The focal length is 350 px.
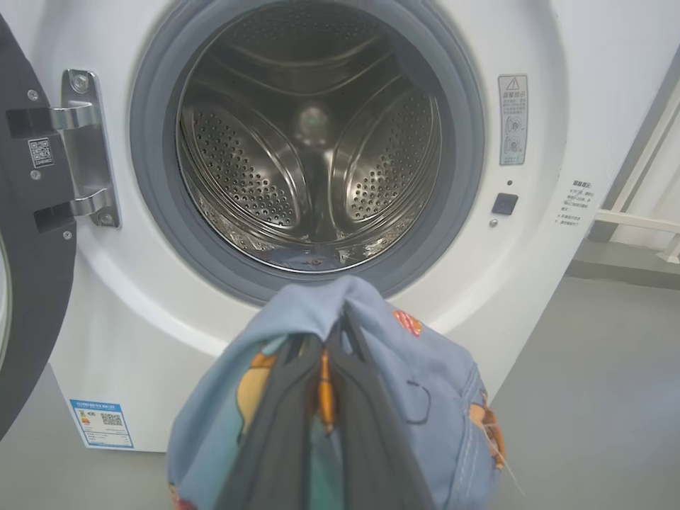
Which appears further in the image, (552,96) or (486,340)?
(486,340)

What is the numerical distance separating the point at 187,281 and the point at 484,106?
34.5 centimetres

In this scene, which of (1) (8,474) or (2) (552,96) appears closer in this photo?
(2) (552,96)

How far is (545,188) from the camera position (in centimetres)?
33.9

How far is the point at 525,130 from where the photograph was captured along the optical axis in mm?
319

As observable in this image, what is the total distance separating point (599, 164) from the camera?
12.68 inches

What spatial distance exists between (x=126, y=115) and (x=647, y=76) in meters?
0.45

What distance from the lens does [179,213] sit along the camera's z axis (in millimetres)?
341

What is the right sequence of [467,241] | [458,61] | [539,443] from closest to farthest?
[458,61], [467,241], [539,443]

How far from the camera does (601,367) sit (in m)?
0.83

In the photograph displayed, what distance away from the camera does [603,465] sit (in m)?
0.61

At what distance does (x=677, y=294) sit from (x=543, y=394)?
89.2cm

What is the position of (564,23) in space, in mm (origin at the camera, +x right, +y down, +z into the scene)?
(176, -181, 261)

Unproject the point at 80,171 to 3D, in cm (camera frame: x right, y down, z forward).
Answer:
(-23.4, -7.6, 29.9)

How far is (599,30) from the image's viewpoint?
26.4 centimetres

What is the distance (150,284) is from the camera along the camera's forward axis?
14.65 inches

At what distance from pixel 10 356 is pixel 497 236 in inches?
17.83

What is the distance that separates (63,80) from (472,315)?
1.498ft

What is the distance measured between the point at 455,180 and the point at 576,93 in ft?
0.40

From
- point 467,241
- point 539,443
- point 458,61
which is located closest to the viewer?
point 458,61

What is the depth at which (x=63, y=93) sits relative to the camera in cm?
26.9

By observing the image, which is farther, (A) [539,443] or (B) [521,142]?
(A) [539,443]

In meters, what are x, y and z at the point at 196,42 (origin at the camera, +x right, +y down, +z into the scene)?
(-0.115, -0.170, 0.265)
